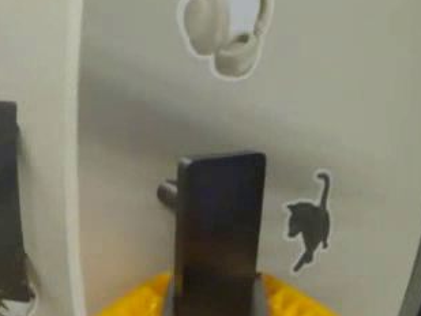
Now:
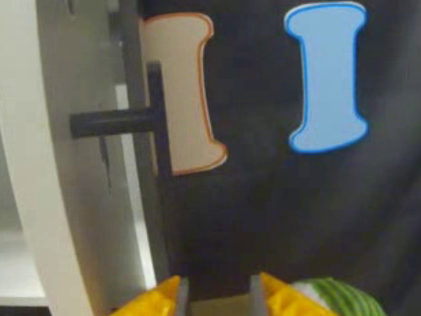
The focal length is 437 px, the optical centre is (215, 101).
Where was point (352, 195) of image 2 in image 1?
out of view
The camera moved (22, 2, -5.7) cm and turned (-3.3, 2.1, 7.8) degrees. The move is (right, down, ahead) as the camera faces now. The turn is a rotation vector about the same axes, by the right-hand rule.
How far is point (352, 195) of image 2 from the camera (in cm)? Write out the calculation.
Same point in image 1: out of view, so can't triangulate
Depth by eye ≈ 79.1 cm
